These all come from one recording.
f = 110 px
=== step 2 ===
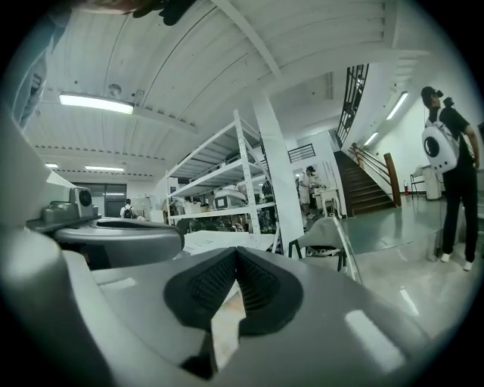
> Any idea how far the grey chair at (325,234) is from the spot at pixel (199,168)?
211.8 centimetres.
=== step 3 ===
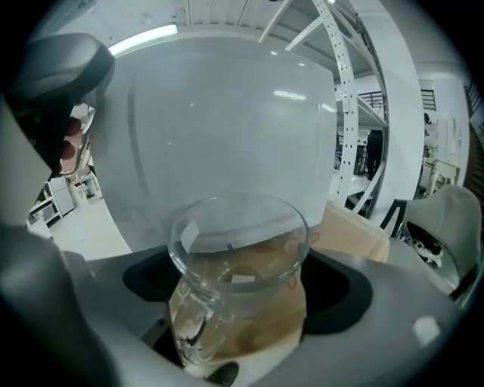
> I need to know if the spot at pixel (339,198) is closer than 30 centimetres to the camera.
No.
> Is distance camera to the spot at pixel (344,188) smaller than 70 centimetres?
Yes.
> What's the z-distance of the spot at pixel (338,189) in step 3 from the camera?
36.6 centimetres.
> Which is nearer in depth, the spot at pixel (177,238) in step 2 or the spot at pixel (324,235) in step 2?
The spot at pixel (177,238) in step 2.
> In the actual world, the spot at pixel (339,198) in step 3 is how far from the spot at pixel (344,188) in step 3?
4.8 centimetres.
